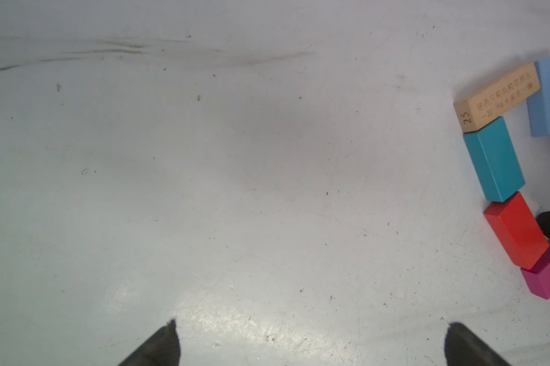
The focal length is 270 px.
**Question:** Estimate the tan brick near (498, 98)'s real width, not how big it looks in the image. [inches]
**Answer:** ~1.0 in

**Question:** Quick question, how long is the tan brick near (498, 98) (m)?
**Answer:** ~0.077 m

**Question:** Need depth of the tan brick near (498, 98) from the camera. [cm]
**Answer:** ~21.3 cm

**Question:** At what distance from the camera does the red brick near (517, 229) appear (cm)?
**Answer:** ~22.3 cm

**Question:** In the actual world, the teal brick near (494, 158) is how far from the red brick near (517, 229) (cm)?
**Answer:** ~6.0 cm

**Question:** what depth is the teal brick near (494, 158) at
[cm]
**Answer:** ~21.5 cm

